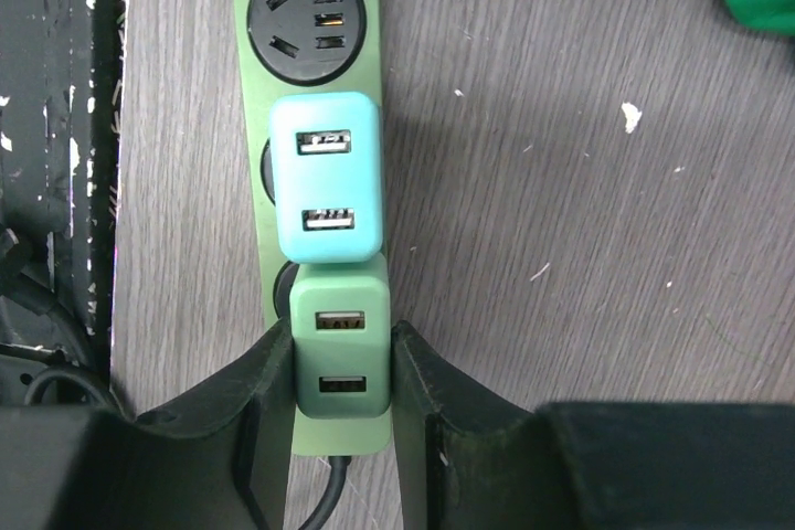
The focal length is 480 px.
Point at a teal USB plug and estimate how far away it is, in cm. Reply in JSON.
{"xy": [324, 124], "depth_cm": 10.8}
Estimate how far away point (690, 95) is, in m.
0.168
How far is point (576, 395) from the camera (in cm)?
20.4
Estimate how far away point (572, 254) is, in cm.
18.7
